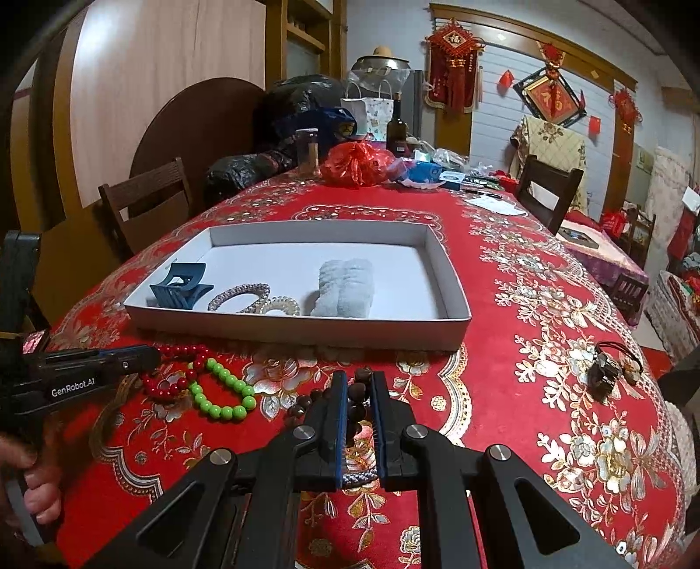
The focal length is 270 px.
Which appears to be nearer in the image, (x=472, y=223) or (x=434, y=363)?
(x=434, y=363)

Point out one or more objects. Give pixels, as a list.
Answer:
- framed red diamond plaque (550, 97)
- dark bead bracelet (357, 396)
- red knot hanging (453, 65)

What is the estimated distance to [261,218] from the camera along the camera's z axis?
1.609ft

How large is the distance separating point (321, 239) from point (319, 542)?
1.161ft

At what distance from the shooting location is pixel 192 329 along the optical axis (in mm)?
218

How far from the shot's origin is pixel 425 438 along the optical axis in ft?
0.241

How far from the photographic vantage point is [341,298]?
208mm

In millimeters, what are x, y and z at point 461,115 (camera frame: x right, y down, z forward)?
(1070, -1913, 1968)

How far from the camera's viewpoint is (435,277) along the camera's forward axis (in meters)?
0.295

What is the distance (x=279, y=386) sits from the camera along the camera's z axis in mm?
185

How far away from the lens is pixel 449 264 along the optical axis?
10.22 inches

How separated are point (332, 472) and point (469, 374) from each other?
15.6 cm

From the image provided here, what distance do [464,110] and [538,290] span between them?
104.01 inches

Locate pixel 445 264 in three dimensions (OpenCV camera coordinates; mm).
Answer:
(99, -50, 271)

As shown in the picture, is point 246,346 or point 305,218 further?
point 305,218

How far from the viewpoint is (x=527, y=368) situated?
190 millimetres

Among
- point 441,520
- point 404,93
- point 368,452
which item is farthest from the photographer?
point 404,93

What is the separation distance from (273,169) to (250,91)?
70.6 centimetres
